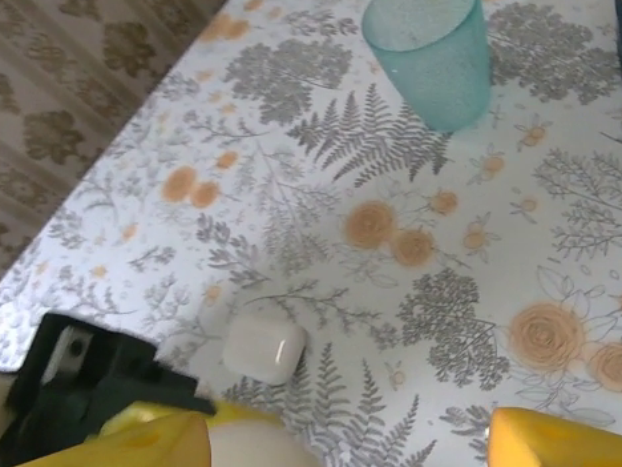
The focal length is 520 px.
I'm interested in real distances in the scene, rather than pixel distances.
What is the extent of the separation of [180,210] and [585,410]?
1.221ft

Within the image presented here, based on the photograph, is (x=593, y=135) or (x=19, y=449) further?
(x=593, y=135)

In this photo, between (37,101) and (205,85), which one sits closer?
(205,85)

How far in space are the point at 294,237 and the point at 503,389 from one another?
196mm

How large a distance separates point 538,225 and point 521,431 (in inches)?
10.86

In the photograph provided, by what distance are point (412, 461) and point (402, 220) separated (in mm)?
163

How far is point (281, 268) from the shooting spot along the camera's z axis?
1.338ft

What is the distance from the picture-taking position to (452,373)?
30.9 centimetres

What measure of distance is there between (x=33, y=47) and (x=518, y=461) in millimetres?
660

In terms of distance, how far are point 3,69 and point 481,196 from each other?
527mm

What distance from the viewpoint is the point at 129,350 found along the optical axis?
194 millimetres

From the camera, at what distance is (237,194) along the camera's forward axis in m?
0.469

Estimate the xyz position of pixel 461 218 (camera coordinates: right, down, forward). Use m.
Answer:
(0.105, -0.010, 0.354)

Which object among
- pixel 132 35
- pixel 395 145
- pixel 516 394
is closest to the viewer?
pixel 516 394

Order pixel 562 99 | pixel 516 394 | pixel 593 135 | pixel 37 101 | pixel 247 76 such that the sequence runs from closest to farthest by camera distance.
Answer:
pixel 516 394
pixel 593 135
pixel 562 99
pixel 247 76
pixel 37 101

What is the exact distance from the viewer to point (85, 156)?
0.677 meters

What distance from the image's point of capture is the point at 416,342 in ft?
1.079

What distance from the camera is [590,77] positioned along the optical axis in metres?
0.356

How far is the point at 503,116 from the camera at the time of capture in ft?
1.234

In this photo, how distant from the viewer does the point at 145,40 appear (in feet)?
2.197

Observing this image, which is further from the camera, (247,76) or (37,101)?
(37,101)

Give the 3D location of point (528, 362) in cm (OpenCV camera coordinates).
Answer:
(12.6, 7.5, 29.2)

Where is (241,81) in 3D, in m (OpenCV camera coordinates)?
(-0.072, -0.157, 0.545)
